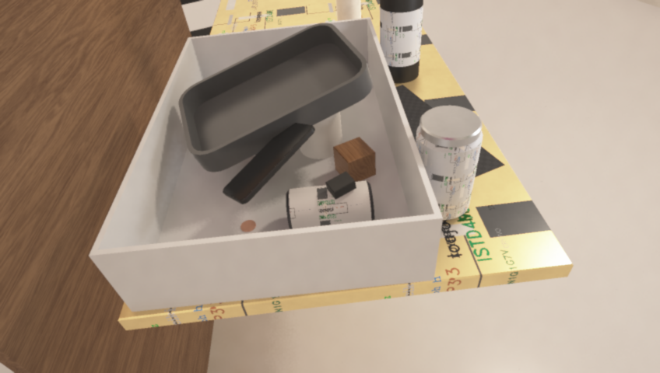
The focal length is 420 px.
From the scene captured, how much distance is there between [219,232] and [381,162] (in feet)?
0.97

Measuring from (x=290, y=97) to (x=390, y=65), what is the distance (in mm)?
305

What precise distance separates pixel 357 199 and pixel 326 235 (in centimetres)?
12.1

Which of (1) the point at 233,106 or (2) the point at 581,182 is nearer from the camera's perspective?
(1) the point at 233,106

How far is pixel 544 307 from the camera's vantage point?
4.571 ft

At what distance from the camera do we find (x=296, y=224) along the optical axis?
1.910ft

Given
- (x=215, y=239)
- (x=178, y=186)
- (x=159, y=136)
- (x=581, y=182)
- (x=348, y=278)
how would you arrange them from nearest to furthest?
1. (x=215, y=239)
2. (x=348, y=278)
3. (x=159, y=136)
4. (x=178, y=186)
5. (x=581, y=182)

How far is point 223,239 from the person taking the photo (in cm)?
46.9

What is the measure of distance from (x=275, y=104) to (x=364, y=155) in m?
0.17

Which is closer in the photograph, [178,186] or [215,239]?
[215,239]

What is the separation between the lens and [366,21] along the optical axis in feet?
2.96

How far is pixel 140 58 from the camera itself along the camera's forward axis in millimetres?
1108

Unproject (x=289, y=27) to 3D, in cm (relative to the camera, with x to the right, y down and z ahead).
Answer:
(-8.7, -34.5, 90.2)

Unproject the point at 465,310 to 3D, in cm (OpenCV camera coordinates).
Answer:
(45.7, 42.1, 141.0)

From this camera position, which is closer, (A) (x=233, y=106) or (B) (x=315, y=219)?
(B) (x=315, y=219)

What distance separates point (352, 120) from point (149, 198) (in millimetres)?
404

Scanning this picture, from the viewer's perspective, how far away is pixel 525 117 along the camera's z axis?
218.1cm

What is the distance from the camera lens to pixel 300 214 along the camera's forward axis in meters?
0.58

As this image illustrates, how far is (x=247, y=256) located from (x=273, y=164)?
0.459ft

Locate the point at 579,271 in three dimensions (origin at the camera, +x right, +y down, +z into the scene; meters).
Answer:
(0.888, 0.303, 1.481)

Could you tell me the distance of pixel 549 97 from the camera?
2299 millimetres

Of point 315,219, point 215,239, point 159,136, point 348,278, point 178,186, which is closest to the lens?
point 215,239

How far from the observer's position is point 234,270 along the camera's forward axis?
504mm
